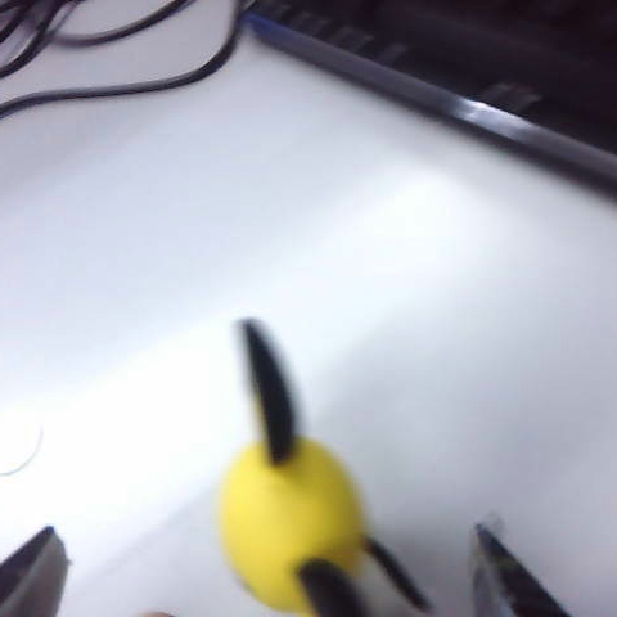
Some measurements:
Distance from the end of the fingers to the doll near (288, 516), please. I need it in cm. The doll near (288, 516) is 1.6 cm away.
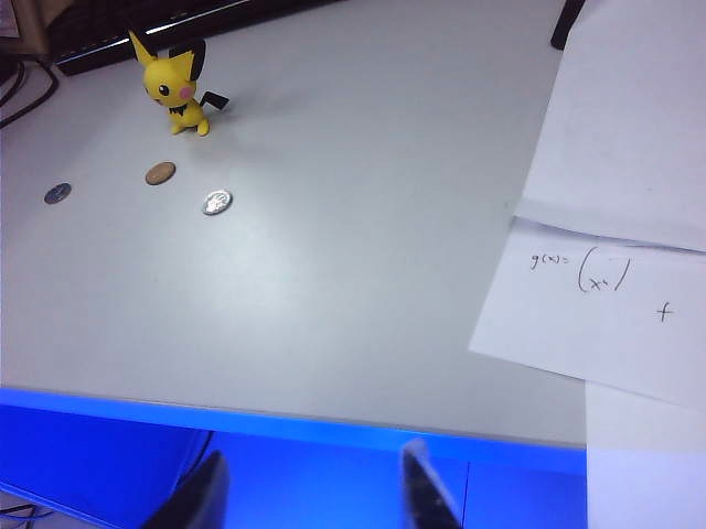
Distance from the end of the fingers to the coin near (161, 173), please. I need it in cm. The coin near (161, 173) is 27.4 cm away.
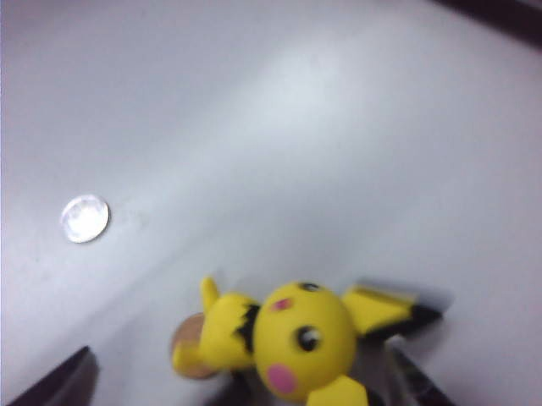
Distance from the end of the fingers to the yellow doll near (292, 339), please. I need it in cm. The yellow doll near (292, 339) is 1.4 cm away.
